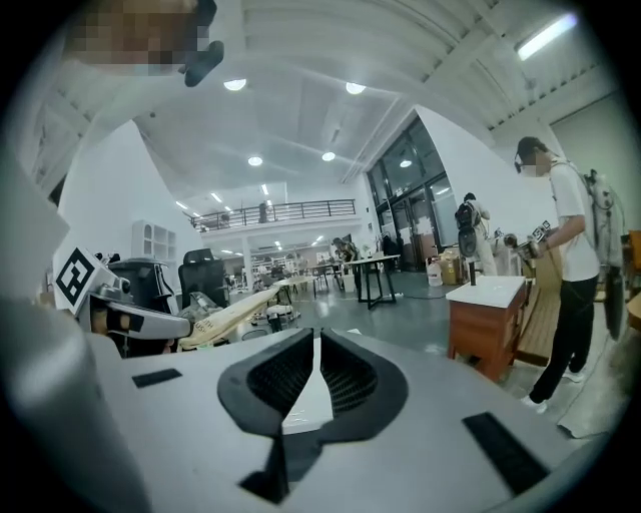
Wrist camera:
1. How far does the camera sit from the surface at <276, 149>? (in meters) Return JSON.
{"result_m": 5.0}
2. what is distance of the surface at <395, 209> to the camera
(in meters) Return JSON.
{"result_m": 5.1}
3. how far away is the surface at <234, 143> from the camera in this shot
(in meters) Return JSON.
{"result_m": 4.2}
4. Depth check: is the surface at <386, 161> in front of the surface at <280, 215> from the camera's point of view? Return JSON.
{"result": true}
